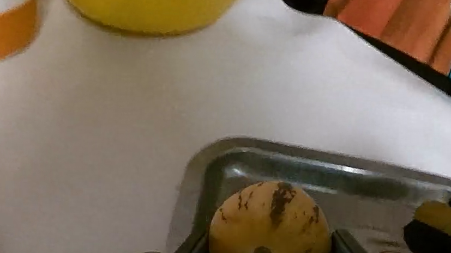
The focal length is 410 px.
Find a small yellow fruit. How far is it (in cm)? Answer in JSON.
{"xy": [268, 233], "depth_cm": 13.2}
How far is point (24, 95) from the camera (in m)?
0.238
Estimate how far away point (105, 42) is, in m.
0.303
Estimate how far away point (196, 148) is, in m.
0.255
